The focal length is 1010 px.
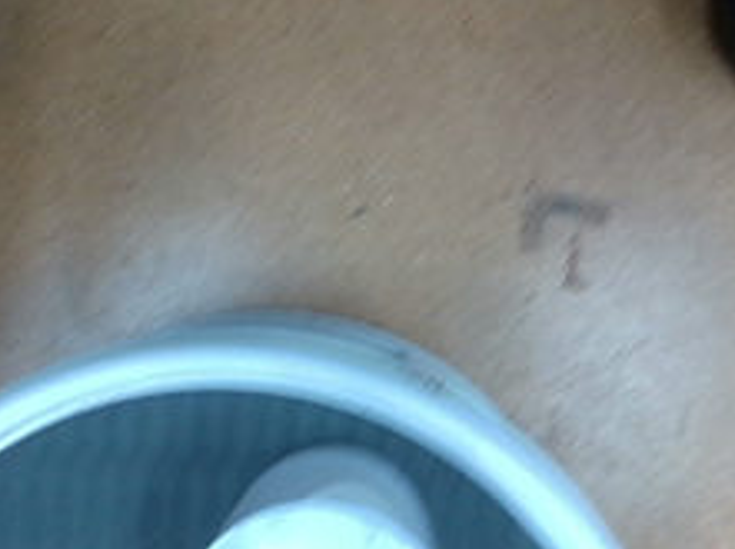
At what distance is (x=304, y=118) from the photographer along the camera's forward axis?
524mm

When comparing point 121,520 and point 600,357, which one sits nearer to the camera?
point 121,520

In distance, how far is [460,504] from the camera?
343mm

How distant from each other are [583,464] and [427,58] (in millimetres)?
222

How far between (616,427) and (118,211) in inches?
10.93

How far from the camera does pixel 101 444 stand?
1.138ft

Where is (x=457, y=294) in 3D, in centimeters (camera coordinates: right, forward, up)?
(4.6, 52.3, -1.0)

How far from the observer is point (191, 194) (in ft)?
1.719

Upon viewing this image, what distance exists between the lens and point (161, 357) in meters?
0.337

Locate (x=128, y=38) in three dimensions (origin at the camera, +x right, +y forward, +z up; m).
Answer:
(-0.124, 0.525, 0.123)

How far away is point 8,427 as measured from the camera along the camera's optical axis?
0.342m

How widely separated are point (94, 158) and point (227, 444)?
0.767ft

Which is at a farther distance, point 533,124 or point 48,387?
point 533,124

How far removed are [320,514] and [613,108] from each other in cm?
33.1

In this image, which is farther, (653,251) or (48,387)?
(653,251)

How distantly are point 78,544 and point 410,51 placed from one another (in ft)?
0.972

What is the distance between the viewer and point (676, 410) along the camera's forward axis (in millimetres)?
522

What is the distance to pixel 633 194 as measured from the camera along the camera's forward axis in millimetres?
523

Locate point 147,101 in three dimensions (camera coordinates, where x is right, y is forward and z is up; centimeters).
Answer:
(-11.4, 52.5, 9.0)

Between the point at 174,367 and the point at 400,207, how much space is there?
0.696ft

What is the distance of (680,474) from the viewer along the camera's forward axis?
1.711 ft
